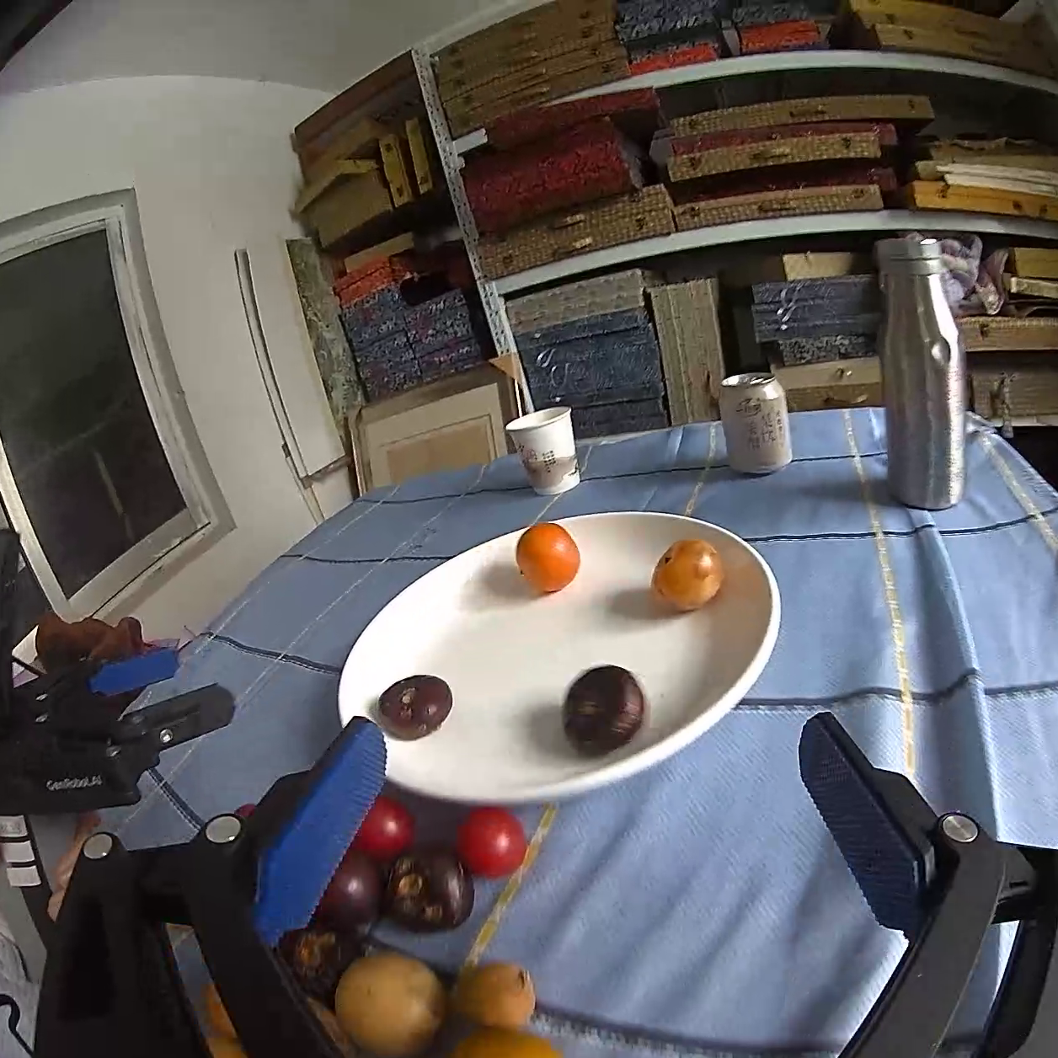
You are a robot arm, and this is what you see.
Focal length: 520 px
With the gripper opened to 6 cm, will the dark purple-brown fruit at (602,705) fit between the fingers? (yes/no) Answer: yes
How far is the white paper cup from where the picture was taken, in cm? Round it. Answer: 53 cm
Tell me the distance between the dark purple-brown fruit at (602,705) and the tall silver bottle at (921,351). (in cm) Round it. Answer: 33 cm
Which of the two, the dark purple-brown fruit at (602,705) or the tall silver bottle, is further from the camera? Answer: the tall silver bottle
